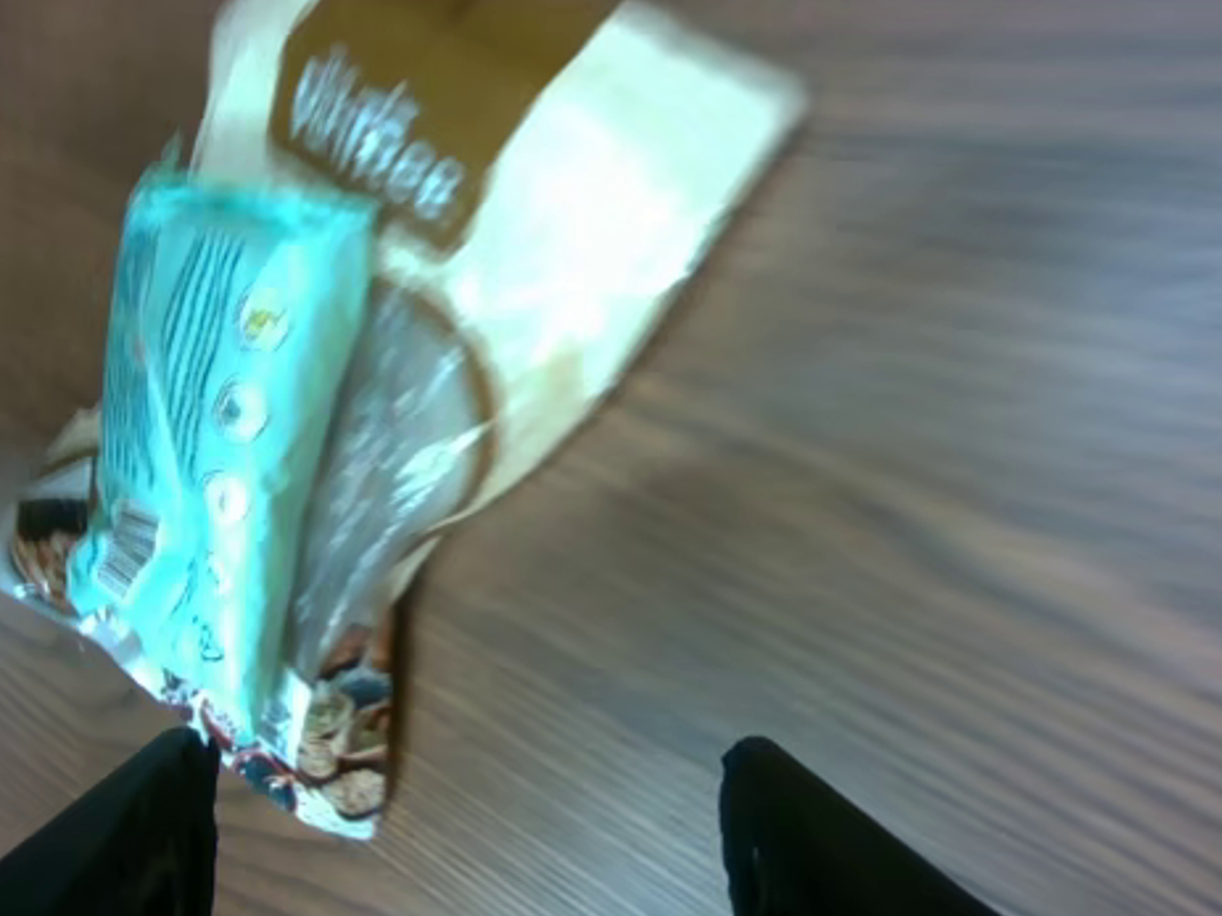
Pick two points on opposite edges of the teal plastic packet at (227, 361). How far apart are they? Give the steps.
Actual size ≈ 12.5 cm
Edge pixels: (172, 682), (258, 188)
Apparent size = √((258 - 172)² + (682 - 188)²) = 501 px
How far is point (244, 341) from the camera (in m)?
0.176
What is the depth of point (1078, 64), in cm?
16.0
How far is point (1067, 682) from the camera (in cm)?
16.9
